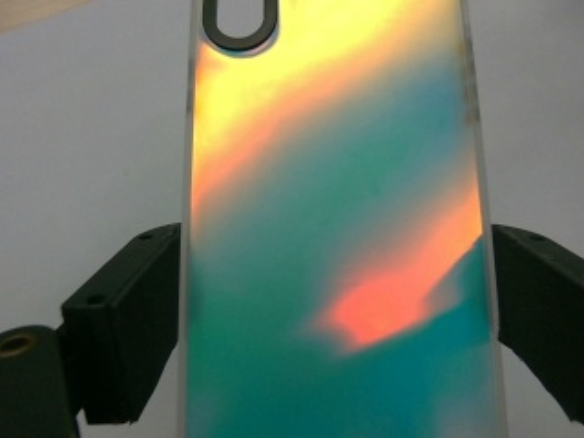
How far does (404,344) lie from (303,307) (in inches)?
0.86

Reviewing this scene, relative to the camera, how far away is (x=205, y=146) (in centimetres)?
8.5

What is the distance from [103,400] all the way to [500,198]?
0.647 feet

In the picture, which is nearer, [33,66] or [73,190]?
[73,190]

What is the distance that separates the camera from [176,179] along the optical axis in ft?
0.687

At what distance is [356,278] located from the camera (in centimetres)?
8.0

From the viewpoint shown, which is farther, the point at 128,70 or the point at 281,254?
the point at 128,70

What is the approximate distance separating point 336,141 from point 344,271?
0.028m

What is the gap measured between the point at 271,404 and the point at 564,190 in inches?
7.83

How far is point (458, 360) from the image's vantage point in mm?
81

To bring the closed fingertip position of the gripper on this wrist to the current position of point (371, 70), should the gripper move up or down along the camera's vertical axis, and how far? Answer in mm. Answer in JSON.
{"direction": "up", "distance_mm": 41}

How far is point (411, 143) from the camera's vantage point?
85 mm

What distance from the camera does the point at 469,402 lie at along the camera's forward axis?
0.079 m

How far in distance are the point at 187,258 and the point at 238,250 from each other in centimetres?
1.1

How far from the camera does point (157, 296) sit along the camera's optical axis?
77 millimetres

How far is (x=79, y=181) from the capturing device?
0.209m

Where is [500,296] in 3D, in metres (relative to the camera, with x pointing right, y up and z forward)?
(0.046, -0.017, 0.085)

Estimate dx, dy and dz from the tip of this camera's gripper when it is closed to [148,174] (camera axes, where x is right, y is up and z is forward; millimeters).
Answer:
(-88, 31, 98)

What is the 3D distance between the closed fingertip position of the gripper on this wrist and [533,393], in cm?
11.2

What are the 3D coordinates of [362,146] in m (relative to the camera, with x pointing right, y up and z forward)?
(0.015, 0.016, 0.085)

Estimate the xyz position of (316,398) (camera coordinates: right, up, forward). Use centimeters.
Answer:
(0.5, -3.5, 7.7)

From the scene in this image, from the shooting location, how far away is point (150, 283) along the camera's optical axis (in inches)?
2.93

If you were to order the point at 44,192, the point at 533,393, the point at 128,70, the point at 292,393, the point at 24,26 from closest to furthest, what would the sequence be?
1. the point at 292,393
2. the point at 533,393
3. the point at 44,192
4. the point at 128,70
5. the point at 24,26

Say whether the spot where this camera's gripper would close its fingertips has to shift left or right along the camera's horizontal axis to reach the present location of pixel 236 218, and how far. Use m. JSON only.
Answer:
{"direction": "left", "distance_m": 0.024}

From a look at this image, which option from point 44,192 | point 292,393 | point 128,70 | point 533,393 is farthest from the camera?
point 128,70

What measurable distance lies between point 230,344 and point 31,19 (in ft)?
1.115

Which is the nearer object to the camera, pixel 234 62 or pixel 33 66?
pixel 234 62
